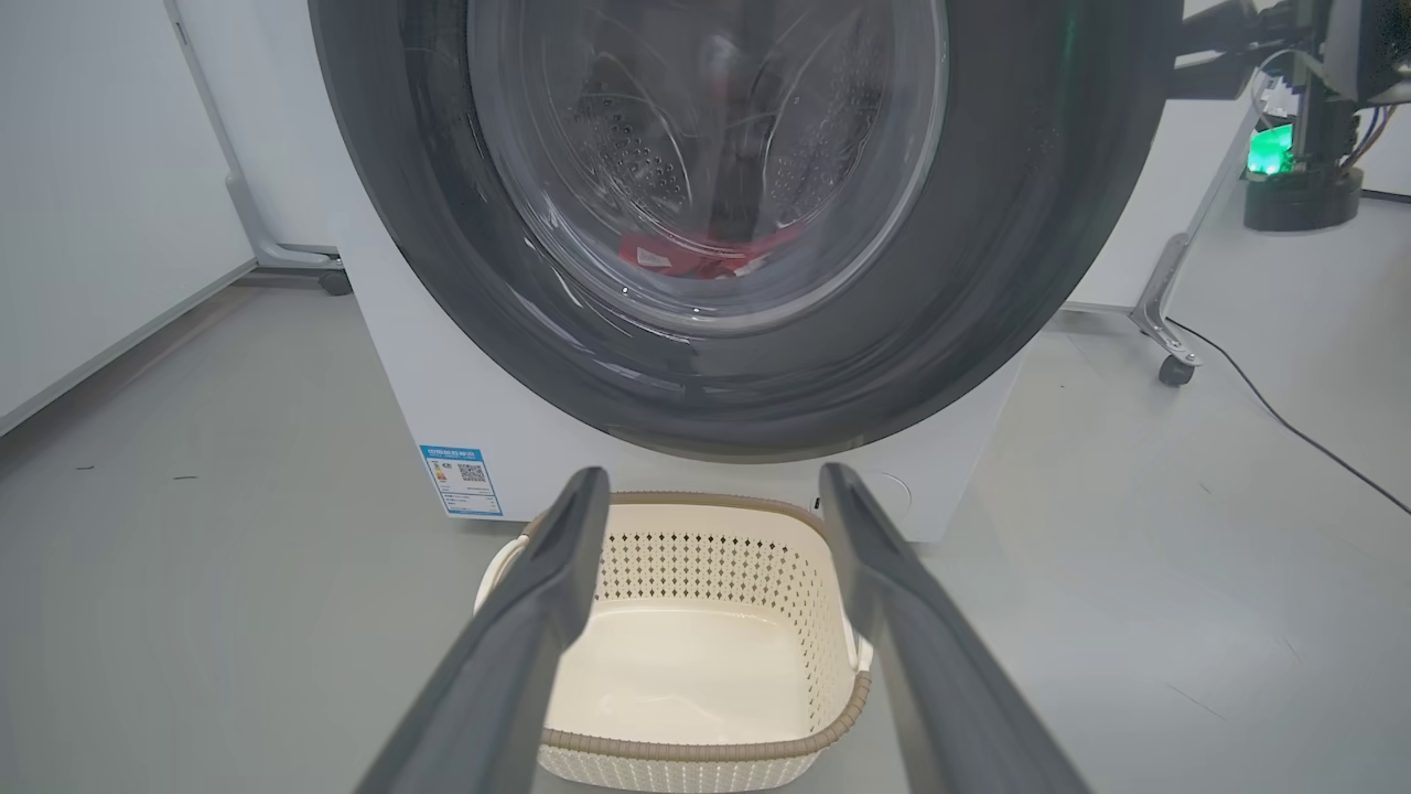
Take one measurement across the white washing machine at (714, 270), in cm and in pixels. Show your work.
True size ≈ 47.3 cm
Edge pixels: (347, 270), (1084, 270)
Apparent size = 1084 - 347 = 737 px
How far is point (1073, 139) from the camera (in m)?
0.268
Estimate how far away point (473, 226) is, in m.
0.351
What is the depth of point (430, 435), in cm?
47.5
